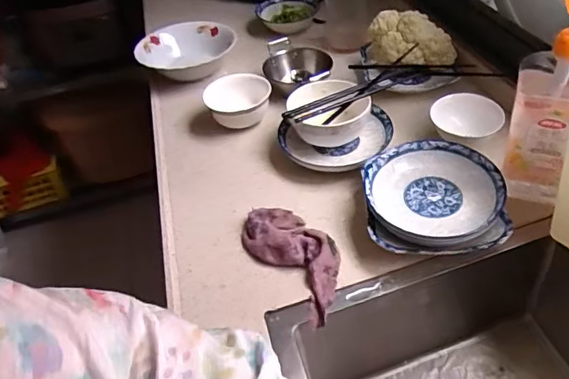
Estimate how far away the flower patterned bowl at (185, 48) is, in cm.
97.9
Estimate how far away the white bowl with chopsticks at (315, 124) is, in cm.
77.8
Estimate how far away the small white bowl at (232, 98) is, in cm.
83.3
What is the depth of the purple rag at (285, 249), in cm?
60.5
